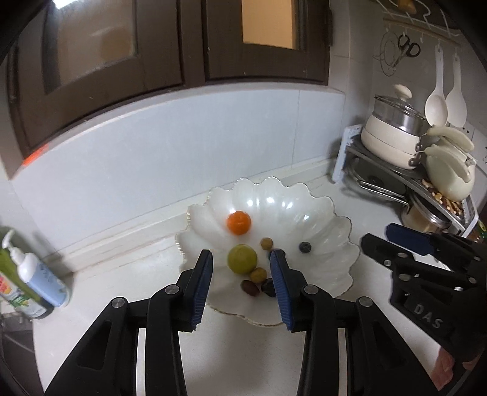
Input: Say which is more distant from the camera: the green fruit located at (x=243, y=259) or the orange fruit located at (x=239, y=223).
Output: The orange fruit.
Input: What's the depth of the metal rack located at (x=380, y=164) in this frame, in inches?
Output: Roughly 12.9 in.
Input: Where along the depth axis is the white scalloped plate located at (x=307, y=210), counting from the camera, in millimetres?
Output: Roughly 352 mm.
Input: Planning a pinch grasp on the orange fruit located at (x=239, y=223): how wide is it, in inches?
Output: Roughly 1.9 in.
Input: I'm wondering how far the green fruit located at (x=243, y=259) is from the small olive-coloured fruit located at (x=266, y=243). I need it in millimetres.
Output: Roughly 72 mm.
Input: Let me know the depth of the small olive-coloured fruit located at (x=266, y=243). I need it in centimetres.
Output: Roughly 32.6 cm.
